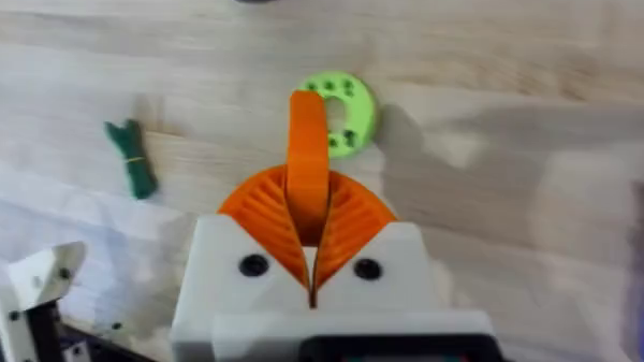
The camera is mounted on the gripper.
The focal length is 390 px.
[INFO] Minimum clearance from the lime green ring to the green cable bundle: 0.22 m
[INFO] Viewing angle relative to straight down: 16°
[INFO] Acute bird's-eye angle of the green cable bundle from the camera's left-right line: 64°
